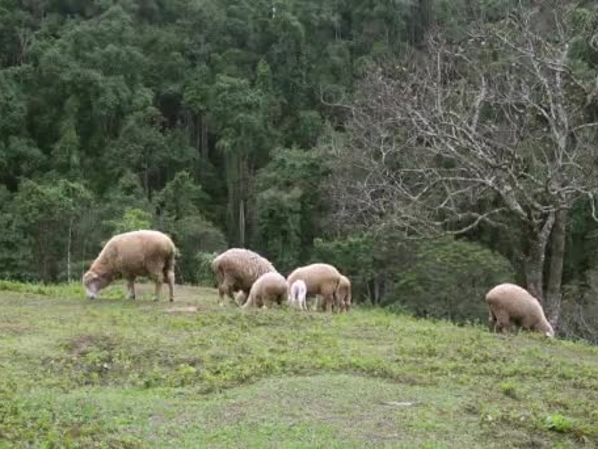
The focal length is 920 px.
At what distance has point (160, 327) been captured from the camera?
12.0 m

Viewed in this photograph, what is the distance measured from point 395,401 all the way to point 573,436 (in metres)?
1.65

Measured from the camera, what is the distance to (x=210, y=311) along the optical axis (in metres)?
13.8

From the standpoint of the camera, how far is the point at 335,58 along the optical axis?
188ft

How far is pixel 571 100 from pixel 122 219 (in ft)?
65.8

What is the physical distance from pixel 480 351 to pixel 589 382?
5.80 feet

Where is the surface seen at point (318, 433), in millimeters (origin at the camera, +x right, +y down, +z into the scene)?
(154, 1691, 7433)

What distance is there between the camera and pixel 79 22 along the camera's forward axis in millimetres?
57616

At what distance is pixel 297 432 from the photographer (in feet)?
24.4

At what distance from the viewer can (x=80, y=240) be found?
37747mm

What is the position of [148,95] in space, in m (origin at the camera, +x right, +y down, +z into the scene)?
(-8.71, -7.50, 53.72)

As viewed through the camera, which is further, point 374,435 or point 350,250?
point 350,250

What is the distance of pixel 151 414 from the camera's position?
785 cm

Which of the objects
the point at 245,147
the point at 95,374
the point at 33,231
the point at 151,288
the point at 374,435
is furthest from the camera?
the point at 245,147

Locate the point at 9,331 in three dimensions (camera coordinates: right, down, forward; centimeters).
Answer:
(-343, 127, 1106)

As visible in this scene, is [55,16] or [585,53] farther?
[55,16]

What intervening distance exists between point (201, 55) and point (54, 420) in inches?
2092

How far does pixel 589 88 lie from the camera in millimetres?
20050

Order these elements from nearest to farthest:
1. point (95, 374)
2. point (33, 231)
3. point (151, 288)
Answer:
point (95, 374) → point (151, 288) → point (33, 231)

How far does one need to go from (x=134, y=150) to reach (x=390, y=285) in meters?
18.8

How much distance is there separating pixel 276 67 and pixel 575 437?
170ft

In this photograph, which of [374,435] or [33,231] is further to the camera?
[33,231]

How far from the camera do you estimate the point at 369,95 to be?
28.5 meters
